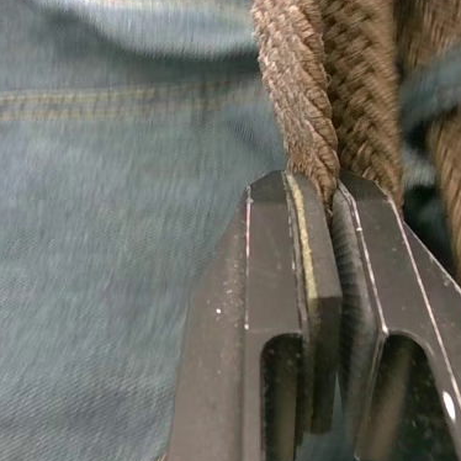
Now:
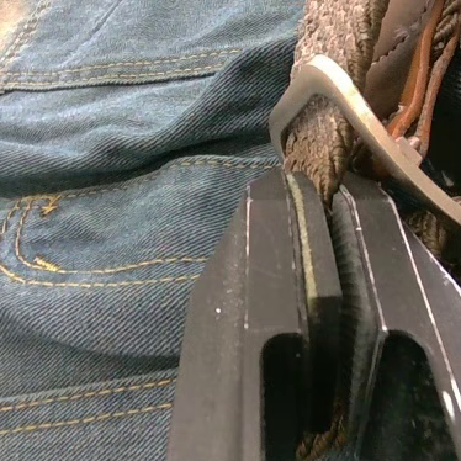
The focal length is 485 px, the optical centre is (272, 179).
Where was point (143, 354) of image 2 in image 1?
[185, 62]
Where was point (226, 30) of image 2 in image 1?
out of view
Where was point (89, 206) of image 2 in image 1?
out of view
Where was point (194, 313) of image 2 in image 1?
on the gripper
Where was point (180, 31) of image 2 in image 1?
out of view
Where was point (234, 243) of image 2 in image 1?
on the gripper
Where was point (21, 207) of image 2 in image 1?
out of view
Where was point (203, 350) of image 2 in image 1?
on the gripper
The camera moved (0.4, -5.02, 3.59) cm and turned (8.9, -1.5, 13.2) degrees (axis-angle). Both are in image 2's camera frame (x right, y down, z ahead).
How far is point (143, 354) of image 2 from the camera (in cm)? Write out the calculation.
In image 1: (185, 62)
Lens distortion: small
Without the rotation = (185, 62) rotated by (-8.9, 1.5, -13.2) degrees = (184, 160)
Disparity in y = 160 - 354 = -194 px
Pixels from centre = 160 - 179 = -19 px
Depth = (focal length * move down - pixels from centre * move ahead) / disparity = (485 * (-5.02) - (-19) * 3.59) / (-194) = (-2434.7 - (-68.21)) / (-194) = -2366.49 / (-194) = 12.2 cm
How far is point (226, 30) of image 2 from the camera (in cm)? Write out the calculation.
In image 1: out of view, so can't triangulate
Depth by eye: about 18.5 cm
